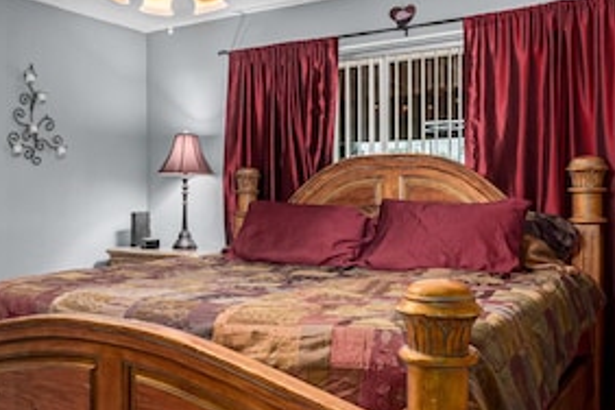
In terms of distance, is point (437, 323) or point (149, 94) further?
point (149, 94)

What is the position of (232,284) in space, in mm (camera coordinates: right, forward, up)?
(-294, 2520, -299)

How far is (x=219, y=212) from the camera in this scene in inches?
179

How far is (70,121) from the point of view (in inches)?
165

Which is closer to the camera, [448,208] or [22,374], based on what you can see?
[22,374]

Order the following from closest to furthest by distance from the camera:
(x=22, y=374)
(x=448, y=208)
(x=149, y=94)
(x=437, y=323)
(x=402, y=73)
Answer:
1. (x=437, y=323)
2. (x=22, y=374)
3. (x=448, y=208)
4. (x=402, y=73)
5. (x=149, y=94)

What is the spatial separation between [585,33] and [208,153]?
2.40m

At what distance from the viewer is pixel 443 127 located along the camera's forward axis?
3.84 m

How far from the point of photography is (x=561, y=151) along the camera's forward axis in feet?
11.3

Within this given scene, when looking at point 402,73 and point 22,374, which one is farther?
point 402,73

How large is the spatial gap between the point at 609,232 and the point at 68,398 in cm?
257

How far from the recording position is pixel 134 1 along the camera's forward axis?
158 inches

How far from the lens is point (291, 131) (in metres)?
4.19

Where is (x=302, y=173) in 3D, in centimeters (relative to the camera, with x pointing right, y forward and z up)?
(-5, 415, 20)

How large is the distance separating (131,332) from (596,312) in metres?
2.17

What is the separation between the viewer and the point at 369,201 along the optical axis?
3.81 m

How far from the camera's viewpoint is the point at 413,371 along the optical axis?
1.40 meters

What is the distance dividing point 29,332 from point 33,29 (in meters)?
2.55

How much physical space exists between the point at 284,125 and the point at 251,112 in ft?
0.87

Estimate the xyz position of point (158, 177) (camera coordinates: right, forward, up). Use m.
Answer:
(-1.11, 4.80, 0.20)

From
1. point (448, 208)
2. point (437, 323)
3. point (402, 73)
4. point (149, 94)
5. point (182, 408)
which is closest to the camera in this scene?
point (437, 323)

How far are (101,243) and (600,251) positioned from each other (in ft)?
9.90

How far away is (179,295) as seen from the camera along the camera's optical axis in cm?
211
